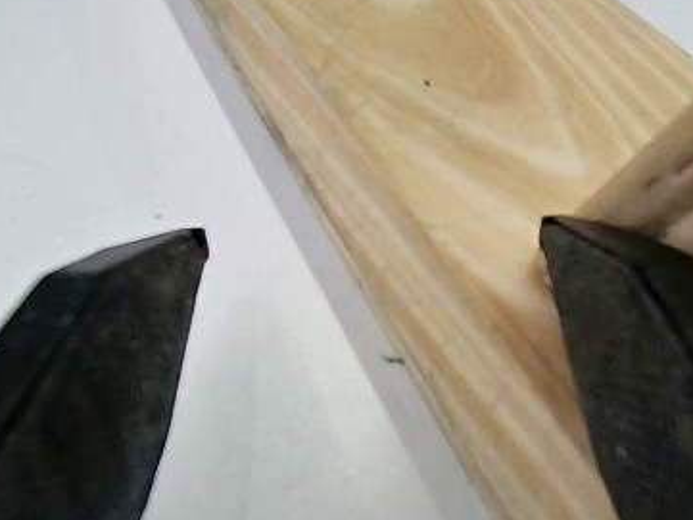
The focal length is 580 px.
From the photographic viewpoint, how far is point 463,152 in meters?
0.14

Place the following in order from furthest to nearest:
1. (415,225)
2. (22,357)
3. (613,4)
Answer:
1. (613,4)
2. (415,225)
3. (22,357)

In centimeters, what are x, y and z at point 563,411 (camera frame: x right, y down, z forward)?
(3.6, 2.5, 9.9)

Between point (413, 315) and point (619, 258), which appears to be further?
point (413, 315)

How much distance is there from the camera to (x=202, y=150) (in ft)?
0.49

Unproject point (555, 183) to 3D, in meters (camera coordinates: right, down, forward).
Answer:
(0.050, -0.019, 0.138)

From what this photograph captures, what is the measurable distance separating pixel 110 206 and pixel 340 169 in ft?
0.18

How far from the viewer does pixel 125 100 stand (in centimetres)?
15.4

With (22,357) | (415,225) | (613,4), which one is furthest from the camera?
(613,4)

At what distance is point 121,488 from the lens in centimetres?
7.3

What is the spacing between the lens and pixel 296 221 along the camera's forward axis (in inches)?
5.74

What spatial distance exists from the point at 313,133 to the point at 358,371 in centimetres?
5.8

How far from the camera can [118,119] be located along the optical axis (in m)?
0.15

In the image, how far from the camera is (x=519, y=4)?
19.5 centimetres

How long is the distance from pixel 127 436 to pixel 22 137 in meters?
0.10

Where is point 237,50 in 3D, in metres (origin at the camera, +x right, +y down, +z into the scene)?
(-0.033, -0.062, 0.168)

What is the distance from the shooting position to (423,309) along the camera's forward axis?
0.391 feet

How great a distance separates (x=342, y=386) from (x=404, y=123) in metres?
0.06

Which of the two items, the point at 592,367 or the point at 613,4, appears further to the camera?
the point at 613,4

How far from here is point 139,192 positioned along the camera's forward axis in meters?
0.14

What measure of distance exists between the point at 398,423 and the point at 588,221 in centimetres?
5.7

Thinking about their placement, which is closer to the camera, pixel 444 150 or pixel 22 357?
pixel 22 357

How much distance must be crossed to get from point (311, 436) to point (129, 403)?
4.7 centimetres
